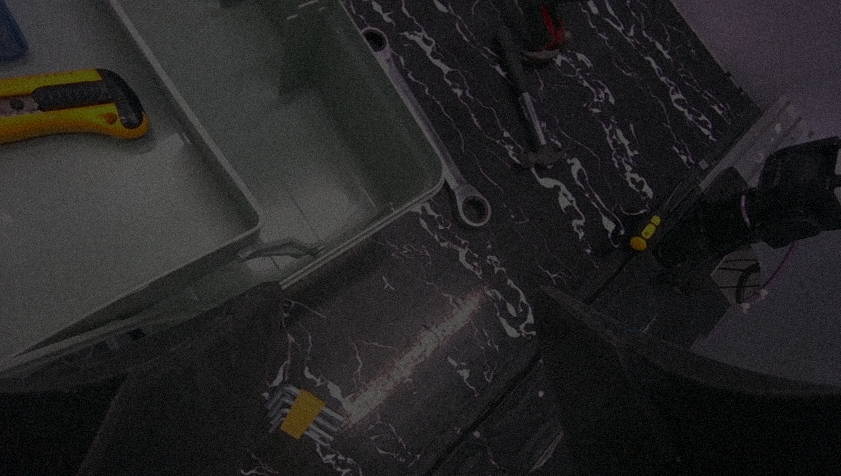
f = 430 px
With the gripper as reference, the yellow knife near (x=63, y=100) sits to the left.
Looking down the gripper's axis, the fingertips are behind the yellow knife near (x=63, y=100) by 103 mm.
